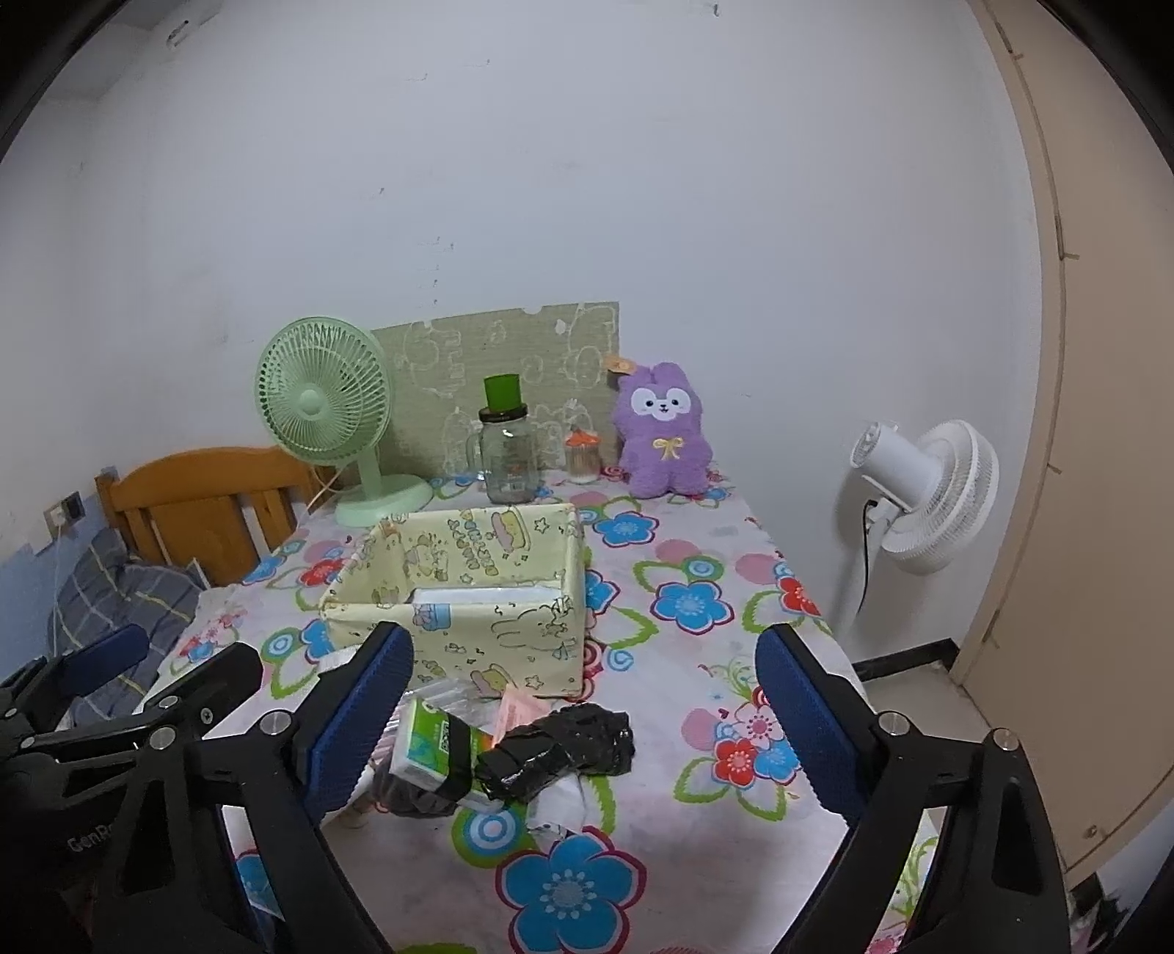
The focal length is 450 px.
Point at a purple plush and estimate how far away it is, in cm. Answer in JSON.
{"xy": [666, 455], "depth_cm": 63.6}
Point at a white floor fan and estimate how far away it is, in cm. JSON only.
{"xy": [935, 485], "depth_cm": 58.4}
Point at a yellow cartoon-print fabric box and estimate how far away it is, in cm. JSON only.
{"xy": [527, 641], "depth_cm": 30.0}
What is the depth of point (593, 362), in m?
0.72
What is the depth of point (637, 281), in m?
0.67
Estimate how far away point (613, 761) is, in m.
0.25
